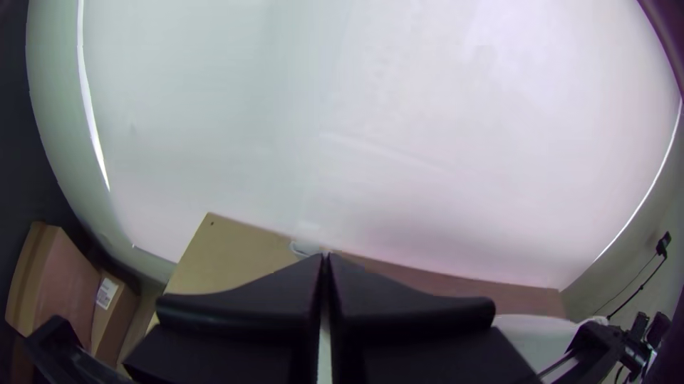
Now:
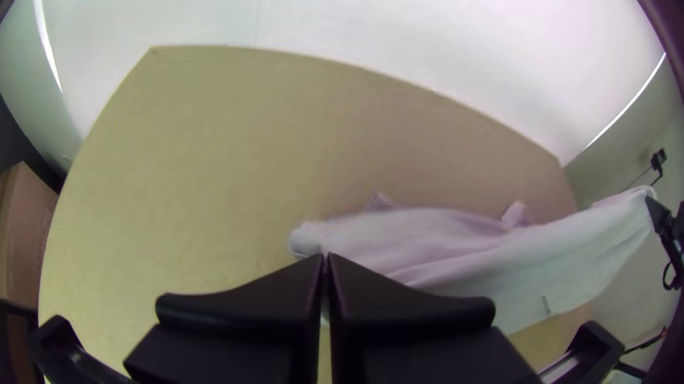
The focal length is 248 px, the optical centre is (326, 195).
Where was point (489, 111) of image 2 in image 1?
[496, 277]
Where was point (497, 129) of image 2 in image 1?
[499, 295]
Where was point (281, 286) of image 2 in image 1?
on the gripper
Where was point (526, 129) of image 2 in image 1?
[529, 279]
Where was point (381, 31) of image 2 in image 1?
[411, 236]
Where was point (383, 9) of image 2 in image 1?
[415, 220]
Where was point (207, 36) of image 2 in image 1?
[263, 221]
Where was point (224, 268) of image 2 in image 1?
out of view
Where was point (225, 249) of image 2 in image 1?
out of view
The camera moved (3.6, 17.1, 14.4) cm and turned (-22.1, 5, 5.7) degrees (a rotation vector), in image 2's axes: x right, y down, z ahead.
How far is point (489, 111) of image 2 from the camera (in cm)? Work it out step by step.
In image 1: (496, 277)
Lens distortion: too large to triangulate
Depth by eye ~ 49.8 cm
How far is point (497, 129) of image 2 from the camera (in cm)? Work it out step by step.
In image 1: (499, 295)
Lens distortion: too large to triangulate
Depth by eye ~ 47.6 cm
